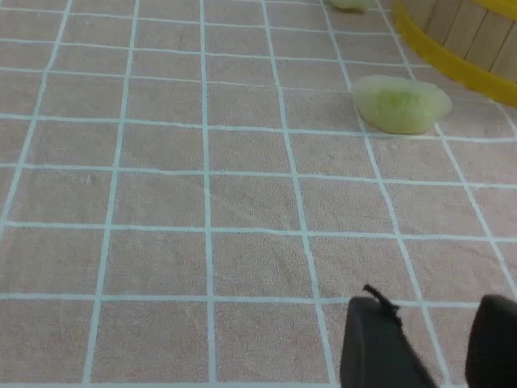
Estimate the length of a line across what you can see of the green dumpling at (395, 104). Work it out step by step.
Real size: about 6.1 cm
Endpoints: (355, 100), (449, 111)
Apparent size = sqrt((449 - 355)^2 + (111 - 100)^2) = 95 px
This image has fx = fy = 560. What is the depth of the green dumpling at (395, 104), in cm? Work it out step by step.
Distance = focal length * real size / apparent size = 560 * 6.1 / 95 = 36.0 cm
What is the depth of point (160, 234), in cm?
26.3
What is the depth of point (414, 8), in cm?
38.7
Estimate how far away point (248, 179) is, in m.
0.296
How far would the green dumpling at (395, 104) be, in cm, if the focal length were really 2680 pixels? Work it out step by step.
Distance = focal length * real size / apparent size = 2680 * 6.1 / 95 = 172.1 cm
